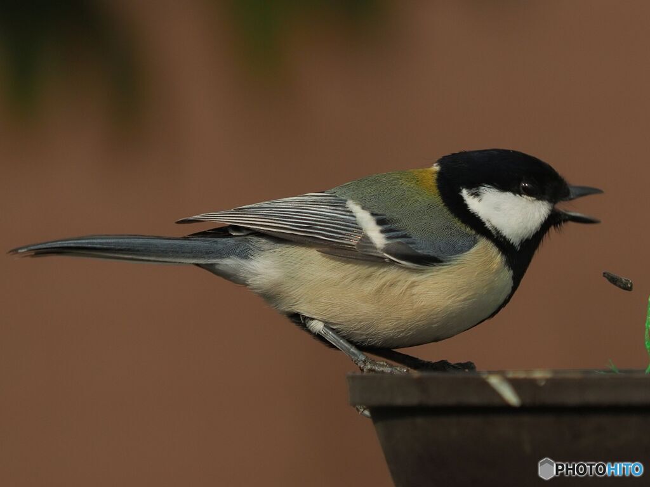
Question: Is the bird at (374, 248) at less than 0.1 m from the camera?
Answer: no

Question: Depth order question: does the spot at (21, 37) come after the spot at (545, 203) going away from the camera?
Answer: no

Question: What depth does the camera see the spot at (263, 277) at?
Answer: 0.292 m

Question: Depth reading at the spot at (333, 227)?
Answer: 0.290 m

